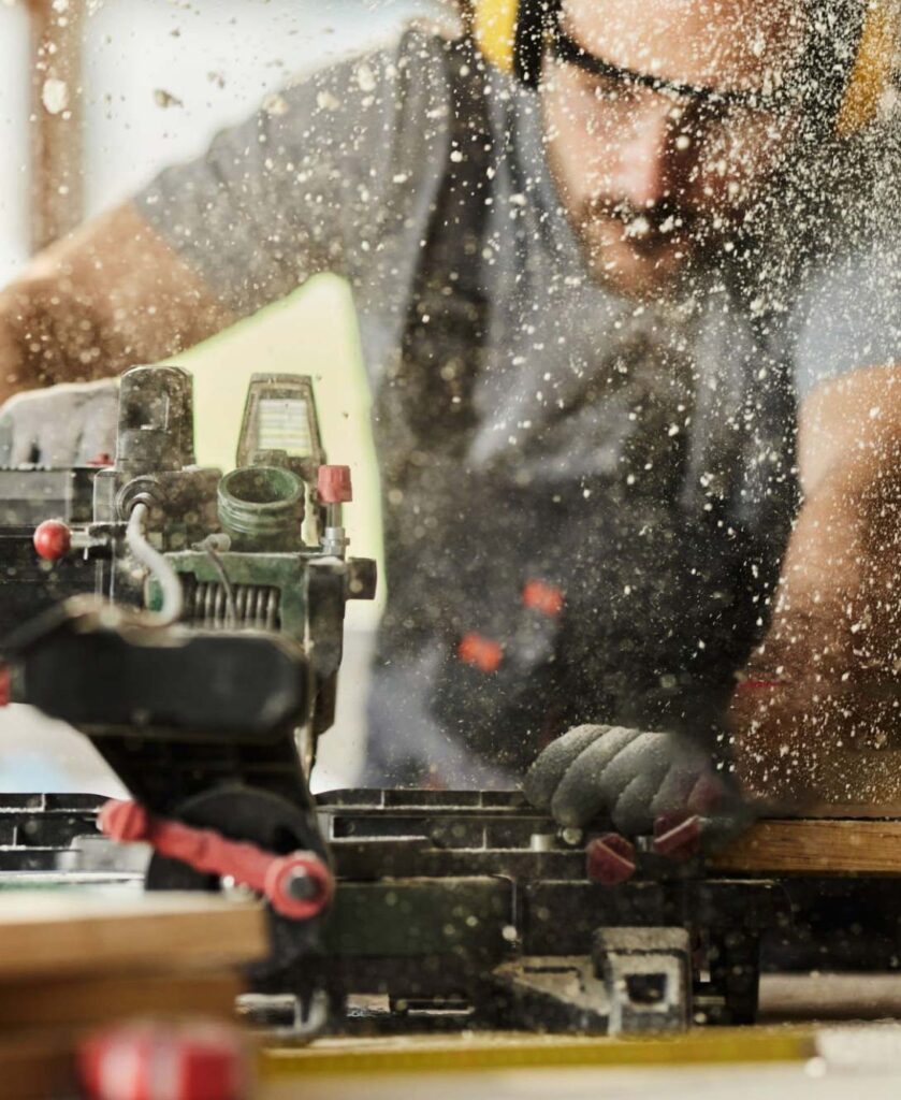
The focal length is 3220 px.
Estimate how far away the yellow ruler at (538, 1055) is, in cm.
146.2
